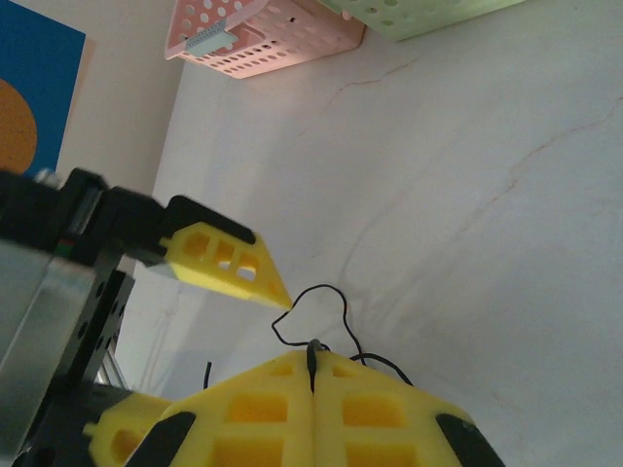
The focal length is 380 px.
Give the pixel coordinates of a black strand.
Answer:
(345, 308)

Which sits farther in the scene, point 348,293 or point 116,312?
point 348,293

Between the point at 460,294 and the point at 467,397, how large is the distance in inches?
1.91

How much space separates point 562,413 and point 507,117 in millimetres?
134

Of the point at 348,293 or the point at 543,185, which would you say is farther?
the point at 348,293

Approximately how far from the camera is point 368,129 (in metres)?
0.26

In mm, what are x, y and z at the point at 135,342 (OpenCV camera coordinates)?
(-254, 160, 556)

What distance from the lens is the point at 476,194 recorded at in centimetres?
19.4

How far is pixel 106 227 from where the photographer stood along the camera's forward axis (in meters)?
0.14

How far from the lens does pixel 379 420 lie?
7.3cm

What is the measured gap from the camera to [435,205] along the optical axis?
211mm

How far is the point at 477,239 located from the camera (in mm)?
189

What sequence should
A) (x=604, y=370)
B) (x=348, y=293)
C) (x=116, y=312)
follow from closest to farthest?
(x=604, y=370) < (x=116, y=312) < (x=348, y=293)

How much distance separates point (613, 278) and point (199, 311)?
36.4cm

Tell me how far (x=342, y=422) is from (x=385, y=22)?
9.16 inches

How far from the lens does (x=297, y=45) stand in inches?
11.56

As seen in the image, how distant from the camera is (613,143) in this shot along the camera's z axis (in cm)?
15.2

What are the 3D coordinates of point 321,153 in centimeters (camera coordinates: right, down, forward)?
(0.9, -6.2, 29.7)
